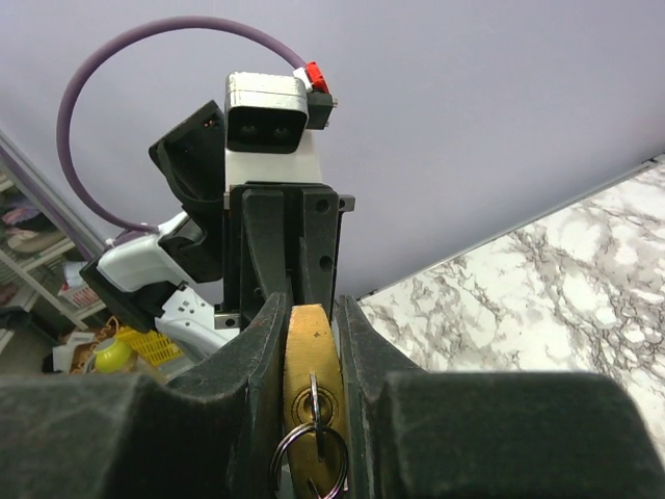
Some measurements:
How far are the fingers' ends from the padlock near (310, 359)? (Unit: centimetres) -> 4.0cm
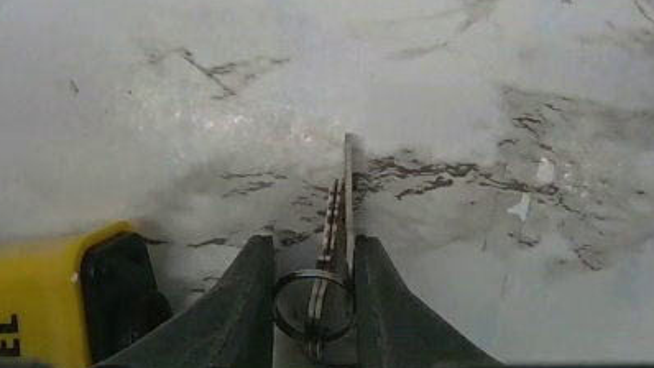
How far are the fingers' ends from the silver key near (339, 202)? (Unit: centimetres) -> 1.3cm
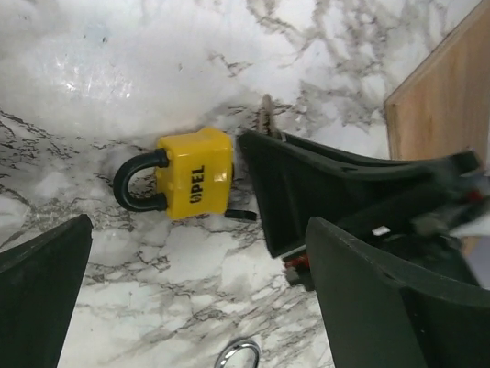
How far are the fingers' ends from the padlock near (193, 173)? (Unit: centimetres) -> 4.6cm
